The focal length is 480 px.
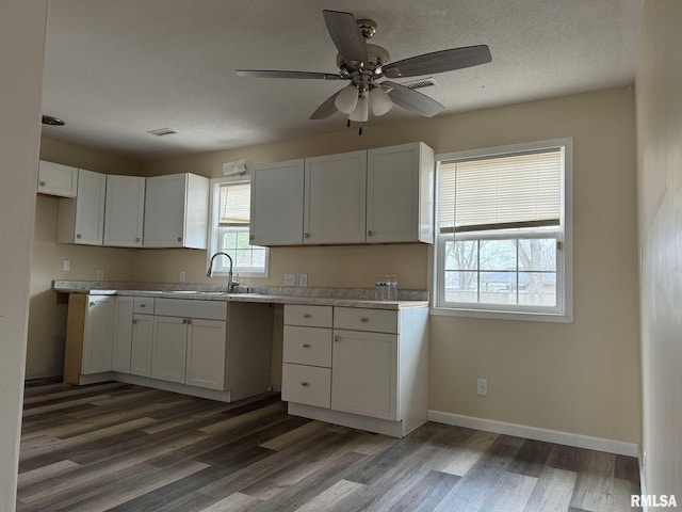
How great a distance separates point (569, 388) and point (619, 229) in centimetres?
110

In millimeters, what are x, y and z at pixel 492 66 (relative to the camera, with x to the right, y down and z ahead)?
(939, -1169, 2979)

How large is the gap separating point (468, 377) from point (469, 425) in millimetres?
344

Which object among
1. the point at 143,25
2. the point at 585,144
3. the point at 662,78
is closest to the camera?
the point at 662,78

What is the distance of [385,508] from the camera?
226 centimetres

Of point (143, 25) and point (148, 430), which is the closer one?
point (143, 25)

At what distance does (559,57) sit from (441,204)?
1.36 metres

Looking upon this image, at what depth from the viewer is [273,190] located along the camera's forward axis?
171 inches

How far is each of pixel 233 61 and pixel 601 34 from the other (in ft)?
6.92

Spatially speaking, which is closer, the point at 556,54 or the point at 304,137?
the point at 556,54

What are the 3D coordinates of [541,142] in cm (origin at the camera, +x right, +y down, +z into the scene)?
(143, -81, 344)

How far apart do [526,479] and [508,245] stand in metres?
1.61

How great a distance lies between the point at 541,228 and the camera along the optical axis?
3436 mm

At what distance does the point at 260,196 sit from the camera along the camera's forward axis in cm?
441

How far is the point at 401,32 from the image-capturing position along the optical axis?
261 centimetres

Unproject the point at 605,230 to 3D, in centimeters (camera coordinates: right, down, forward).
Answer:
(175, -17, 319)

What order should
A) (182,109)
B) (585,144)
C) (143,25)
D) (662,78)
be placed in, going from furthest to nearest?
(182,109), (585,144), (143,25), (662,78)

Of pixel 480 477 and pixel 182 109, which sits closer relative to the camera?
pixel 480 477

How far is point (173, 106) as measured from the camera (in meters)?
3.84

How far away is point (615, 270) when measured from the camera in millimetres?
3137

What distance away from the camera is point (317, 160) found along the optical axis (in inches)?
162

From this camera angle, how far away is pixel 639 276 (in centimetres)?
280

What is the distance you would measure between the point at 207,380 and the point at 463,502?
2514 millimetres
